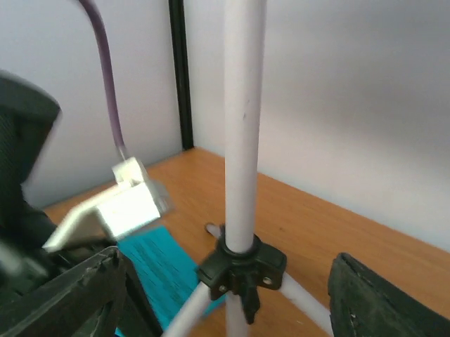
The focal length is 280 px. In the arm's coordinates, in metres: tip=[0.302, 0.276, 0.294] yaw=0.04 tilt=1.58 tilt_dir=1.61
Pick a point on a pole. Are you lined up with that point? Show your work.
Pole: at (242, 105)
Spot straight below the gripper: below the image
Offset right in the image ~ 0.008 m
Offset up in the image ~ 0.066 m
Image right, in the arm's axes = (cos(yaw), sin(yaw)) = (cos(0.04), sin(0.04)) = (0.999, 0.040)
Image up, in the arm's axes = (-sin(yaw), cos(yaw)) = (-0.040, 0.999)
Move = offset right * image right + offset up * image up = 0.008 * (0.999, 0.040) + 0.066 * (-0.040, 0.999) = (0.005, 0.066) m
Goal = tip + move = (0.302, 0.276) + (0.005, 0.066) = (0.307, 0.342) m
Length of the move = sqrt(0.005**2 + 0.066**2) = 0.066 m
Lined up (within 0.02 m)? 0.066 >= 0.02, so no
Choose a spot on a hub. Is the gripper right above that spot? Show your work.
Hub: at (242, 270)
Spot straight below the gripper: below the image
Offset right in the image ~ 0.009 m
Offset up in the image ~ 0.059 m
Image right, in the arm's axes = (cos(yaw), sin(yaw)) = (cos(0.04), sin(0.04)) = (0.999, 0.040)
Image up, in the arm's axes = (-sin(yaw), cos(yaw)) = (-0.040, 0.999)
Move = offset right * image right + offset up * image up = 0.009 * (0.999, 0.040) + 0.059 * (-0.040, 0.999) = (0.007, 0.059) m
Goal = tip + move = (0.302, 0.276) + (0.007, 0.059) = (0.309, 0.335) m
Length of the move = sqrt(0.007**2 + 0.059**2) = 0.059 m
Lined up (within 0.02 m)? 0.059 >= 0.02, so no
